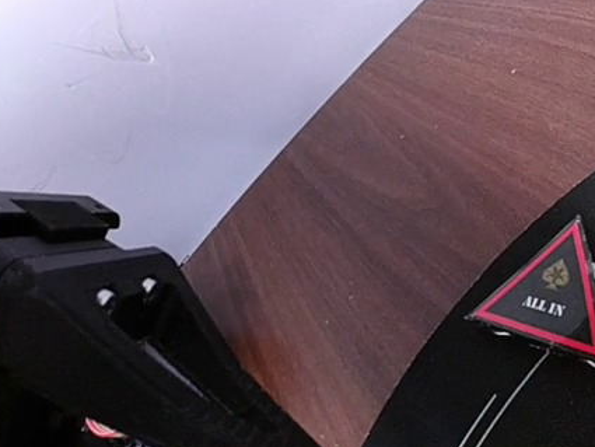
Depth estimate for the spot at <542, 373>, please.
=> Approximately 169 mm.
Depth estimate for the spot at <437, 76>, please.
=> Approximately 317 mm.
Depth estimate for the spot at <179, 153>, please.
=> Approximately 445 mm.
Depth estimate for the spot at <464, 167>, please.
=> Approximately 259 mm.
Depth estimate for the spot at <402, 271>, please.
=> Approximately 251 mm.
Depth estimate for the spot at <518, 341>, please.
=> Approximately 184 mm.
